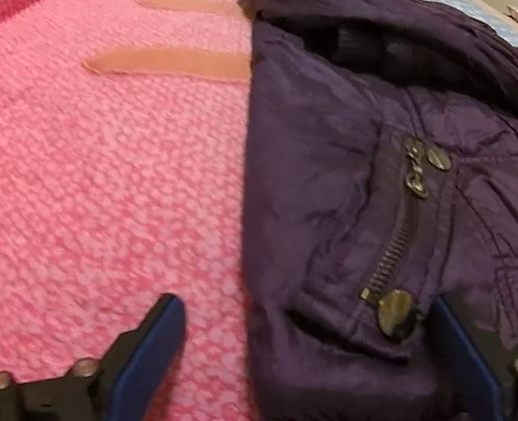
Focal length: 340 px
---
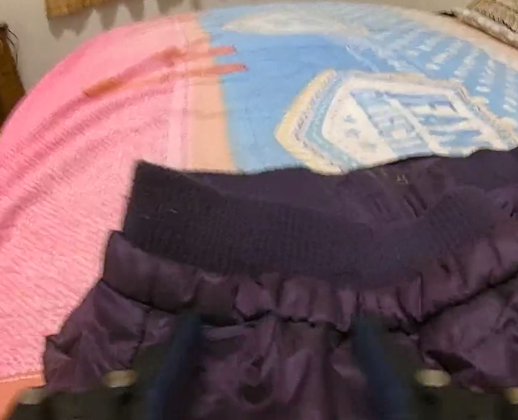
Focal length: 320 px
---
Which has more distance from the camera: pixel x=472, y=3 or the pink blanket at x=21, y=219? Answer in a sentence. Comparing how far the pink blanket at x=21, y=219 and pixel x=472, y=3 are from the camera, the farther is pixel x=472, y=3.
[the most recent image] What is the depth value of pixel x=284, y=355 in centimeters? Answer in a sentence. The depth at pixel x=284, y=355 is 13.1 cm.
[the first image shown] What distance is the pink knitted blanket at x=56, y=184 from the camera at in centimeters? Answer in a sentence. The range from the camera to the pink knitted blanket at x=56, y=184 is 14.0 cm.
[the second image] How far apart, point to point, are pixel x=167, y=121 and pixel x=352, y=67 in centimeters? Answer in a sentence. distance from pixel x=167, y=121 to pixel x=352, y=67 is roughly 33.1 cm
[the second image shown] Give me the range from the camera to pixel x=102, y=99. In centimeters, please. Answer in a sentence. Judging by eye, pixel x=102, y=99 is 43.0 cm from the camera.
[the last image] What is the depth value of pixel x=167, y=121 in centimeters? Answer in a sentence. The photo places pixel x=167, y=121 at a depth of 37.9 cm.
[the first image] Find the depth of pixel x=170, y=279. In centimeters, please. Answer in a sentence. The z-distance from the camera to pixel x=170, y=279 is 12.6 cm.
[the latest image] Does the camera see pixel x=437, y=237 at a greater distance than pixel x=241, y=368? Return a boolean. True
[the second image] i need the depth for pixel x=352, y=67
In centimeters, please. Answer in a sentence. Pixel x=352, y=67 sits 50.4 cm from the camera.
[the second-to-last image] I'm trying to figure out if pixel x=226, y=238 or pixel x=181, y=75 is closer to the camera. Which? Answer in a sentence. In the comparison between pixel x=226, y=238 and pixel x=181, y=75, the closer to the camera is pixel x=226, y=238.
